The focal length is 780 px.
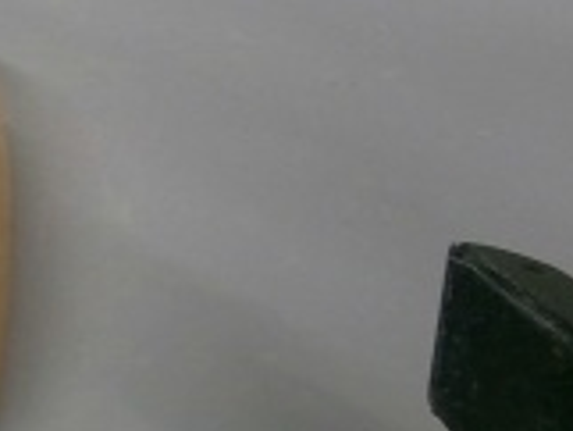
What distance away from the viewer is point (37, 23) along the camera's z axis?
0.17 meters

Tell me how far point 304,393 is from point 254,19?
3.16 inches

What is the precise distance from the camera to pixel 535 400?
8.4 cm

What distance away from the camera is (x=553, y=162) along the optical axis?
0.16 metres

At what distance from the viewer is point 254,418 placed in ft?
0.45

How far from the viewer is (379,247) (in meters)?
0.15

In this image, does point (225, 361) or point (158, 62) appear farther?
point (158, 62)

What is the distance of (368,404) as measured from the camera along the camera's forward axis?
139 millimetres

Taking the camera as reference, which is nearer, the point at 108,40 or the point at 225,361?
the point at 225,361

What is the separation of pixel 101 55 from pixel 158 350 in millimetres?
67

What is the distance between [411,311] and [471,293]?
5.3 centimetres

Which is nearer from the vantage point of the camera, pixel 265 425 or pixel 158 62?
pixel 265 425

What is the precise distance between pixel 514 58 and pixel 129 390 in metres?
0.10

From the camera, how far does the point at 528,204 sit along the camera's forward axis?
0.16 meters

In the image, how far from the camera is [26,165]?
153mm

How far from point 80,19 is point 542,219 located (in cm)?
10.2

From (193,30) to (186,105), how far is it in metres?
0.02

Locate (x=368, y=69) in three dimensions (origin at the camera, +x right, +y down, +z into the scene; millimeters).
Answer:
(16, -30, 166)

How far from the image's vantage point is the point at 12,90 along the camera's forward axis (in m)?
0.16

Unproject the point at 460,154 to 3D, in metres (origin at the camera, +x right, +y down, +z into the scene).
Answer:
(0.032, -0.011, 0.159)

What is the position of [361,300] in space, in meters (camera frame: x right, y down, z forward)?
(0.013, 0.016, 0.146)
